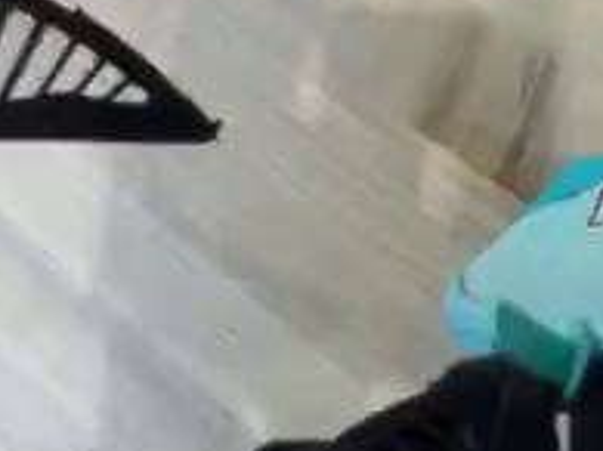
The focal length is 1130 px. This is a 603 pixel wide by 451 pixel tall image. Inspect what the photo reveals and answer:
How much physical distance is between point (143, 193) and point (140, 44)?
0.192 feet

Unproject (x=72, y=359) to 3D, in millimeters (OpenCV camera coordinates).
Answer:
(-94, 58, 508)

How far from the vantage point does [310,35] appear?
1.391 feet

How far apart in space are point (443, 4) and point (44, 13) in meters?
0.169

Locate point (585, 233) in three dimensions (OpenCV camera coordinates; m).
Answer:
(0.071, 0.002, 0.278)

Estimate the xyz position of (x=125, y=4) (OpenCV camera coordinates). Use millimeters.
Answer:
(-67, -88, 483)

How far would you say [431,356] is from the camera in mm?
393

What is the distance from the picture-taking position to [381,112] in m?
0.404

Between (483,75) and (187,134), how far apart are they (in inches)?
5.32

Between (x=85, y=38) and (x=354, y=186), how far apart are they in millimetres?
167

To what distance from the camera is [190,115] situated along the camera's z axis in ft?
0.908

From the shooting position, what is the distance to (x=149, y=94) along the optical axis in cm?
27.2

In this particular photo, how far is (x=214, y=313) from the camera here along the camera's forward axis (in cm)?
45.6

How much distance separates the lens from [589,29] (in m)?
0.353

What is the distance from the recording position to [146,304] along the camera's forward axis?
0.479m

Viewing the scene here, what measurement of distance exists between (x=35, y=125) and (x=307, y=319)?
0.182 meters

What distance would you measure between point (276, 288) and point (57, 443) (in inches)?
5.60

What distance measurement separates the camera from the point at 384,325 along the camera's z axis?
405 mm
